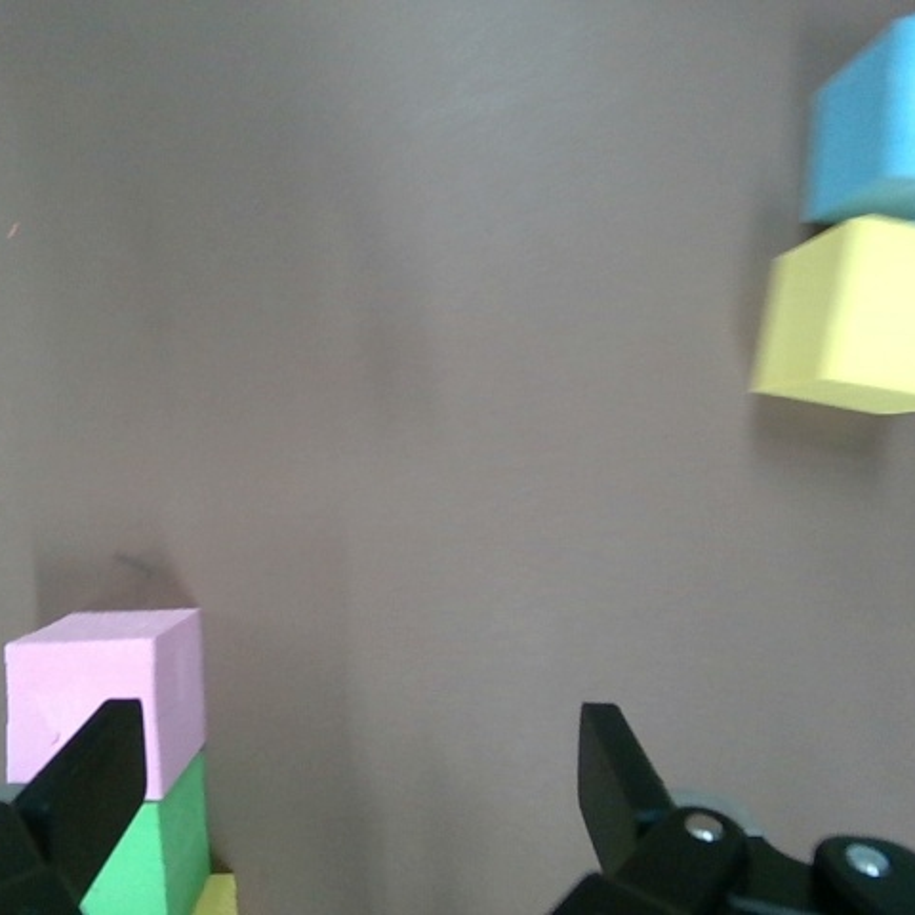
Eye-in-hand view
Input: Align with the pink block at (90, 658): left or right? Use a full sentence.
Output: To center on the pink block at (90, 658), the arm must translate left.
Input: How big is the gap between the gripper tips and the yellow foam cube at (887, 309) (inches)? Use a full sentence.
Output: The yellow foam cube at (887, 309) sits 9.6 in from the gripper's fingertips.
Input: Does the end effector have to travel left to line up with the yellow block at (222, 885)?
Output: Yes.
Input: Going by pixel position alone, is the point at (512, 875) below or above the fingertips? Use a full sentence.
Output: The point at (512, 875) appears below the fingertips in the picture.
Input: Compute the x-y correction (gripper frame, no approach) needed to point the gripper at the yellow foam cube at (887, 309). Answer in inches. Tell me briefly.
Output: Go 7.3 in right and 4.3 in up.
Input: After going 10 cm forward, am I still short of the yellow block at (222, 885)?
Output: Yes.
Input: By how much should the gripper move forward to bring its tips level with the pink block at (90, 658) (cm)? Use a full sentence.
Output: For the fingertips to be even with the pink block at (90, 658), the arm must advance 10.9 cm.
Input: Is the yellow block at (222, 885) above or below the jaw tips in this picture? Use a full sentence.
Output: The yellow block at (222, 885) appears below the jaw tips in the picture.
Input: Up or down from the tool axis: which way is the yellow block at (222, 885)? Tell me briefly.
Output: The gripper should go down.
